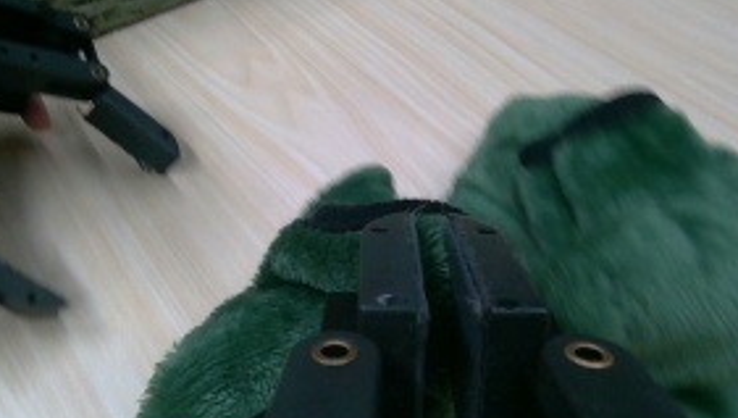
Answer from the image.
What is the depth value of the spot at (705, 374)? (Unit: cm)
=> I'd say 17 centimetres.
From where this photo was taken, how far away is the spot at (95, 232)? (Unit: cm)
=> Its depth is about 24 centimetres.
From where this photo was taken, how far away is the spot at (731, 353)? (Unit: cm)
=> 16 centimetres or so.
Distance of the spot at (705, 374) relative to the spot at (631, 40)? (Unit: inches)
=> Roughly 9 inches.
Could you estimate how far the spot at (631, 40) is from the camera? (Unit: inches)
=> Somewhere near 13 inches.
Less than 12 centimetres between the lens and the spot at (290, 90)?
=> no
